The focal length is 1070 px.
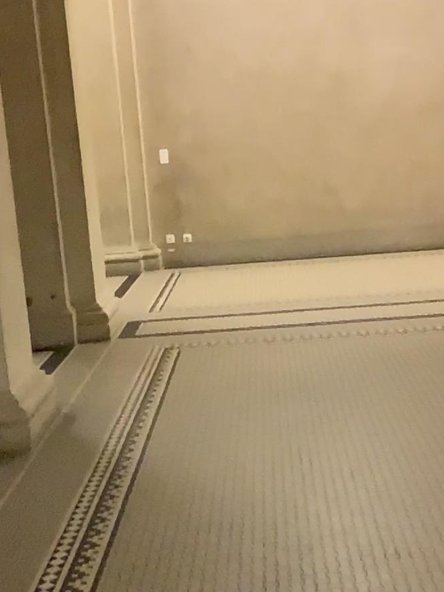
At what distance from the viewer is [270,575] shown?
3315mm

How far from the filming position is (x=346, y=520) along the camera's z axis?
3733 mm

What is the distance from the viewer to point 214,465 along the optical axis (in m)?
4.41

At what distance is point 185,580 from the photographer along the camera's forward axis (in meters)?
3.31
